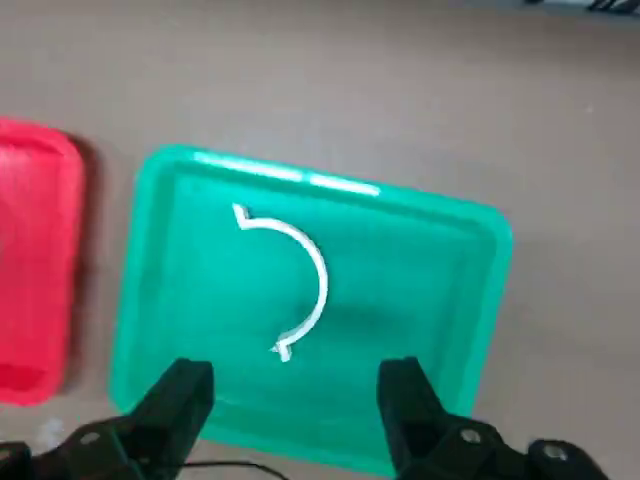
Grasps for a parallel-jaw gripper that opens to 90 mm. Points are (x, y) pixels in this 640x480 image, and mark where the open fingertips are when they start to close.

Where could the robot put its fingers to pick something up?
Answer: [[306, 287], [339, 285]]

